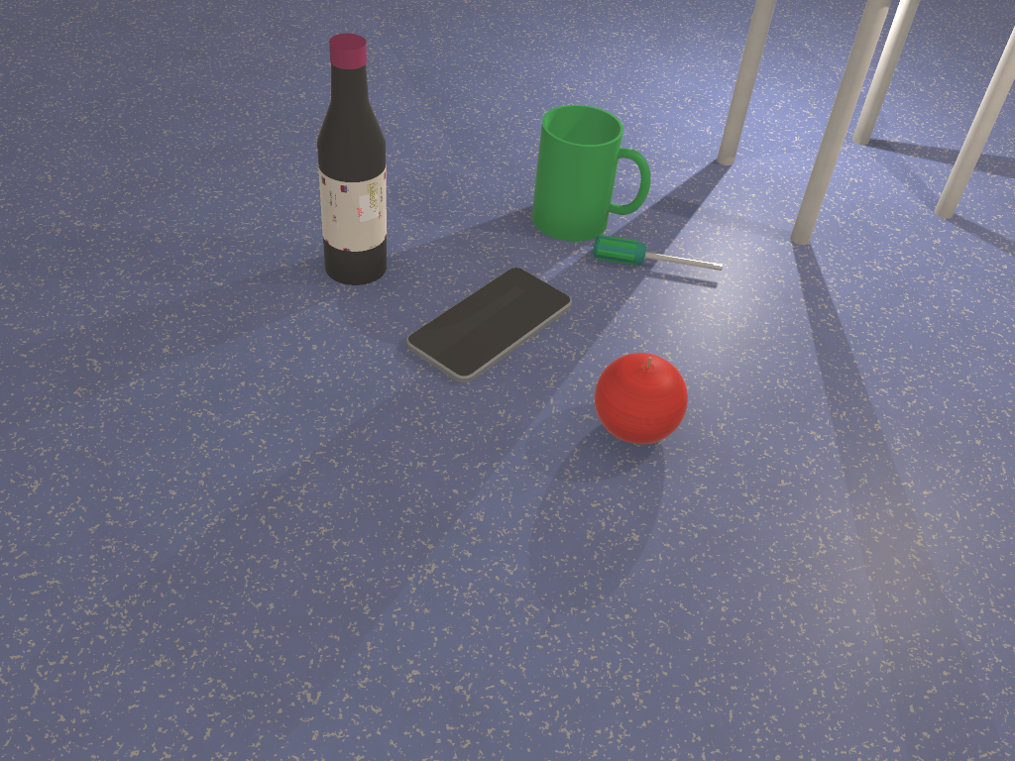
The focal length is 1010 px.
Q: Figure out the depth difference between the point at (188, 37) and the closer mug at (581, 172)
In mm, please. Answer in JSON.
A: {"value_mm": 320}
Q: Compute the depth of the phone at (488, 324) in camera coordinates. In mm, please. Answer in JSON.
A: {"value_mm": 931}
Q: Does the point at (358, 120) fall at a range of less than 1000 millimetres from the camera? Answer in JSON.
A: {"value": true}
